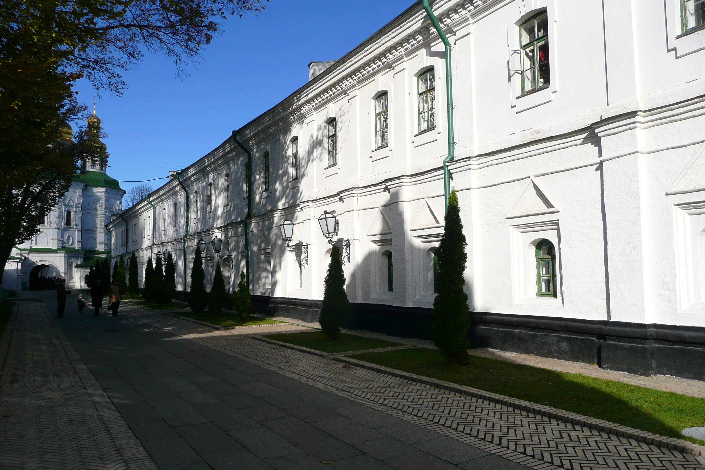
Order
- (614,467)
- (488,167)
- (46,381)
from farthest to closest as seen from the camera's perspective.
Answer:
(488,167), (46,381), (614,467)

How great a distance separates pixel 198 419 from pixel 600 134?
819 cm

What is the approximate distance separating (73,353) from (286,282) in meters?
9.70

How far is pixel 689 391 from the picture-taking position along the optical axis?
744 cm

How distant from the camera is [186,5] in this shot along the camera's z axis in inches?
495

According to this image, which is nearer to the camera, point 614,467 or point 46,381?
point 614,467

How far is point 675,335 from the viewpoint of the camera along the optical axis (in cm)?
839

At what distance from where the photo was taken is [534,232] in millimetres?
11203

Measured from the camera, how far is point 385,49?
15445 millimetres

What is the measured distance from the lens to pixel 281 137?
890 inches

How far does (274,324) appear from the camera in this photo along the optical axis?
1927cm

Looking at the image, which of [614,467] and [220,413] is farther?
[220,413]

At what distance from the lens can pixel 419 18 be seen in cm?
1408

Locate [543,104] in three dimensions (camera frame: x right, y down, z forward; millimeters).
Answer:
(3940, -2686, 10883)

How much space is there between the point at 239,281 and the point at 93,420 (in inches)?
730

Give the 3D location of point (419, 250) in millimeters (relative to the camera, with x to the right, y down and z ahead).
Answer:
(1839, 432, 14523)

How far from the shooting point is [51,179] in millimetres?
27859

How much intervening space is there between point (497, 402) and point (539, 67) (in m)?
7.23

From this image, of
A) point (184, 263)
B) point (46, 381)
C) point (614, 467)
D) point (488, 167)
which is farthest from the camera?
point (184, 263)

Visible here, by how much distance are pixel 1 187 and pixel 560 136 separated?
12.6 meters

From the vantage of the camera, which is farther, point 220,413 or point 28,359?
point 28,359

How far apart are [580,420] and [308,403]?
12.3ft

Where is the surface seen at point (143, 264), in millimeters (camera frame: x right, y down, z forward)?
(-18285, 2582, 46156)
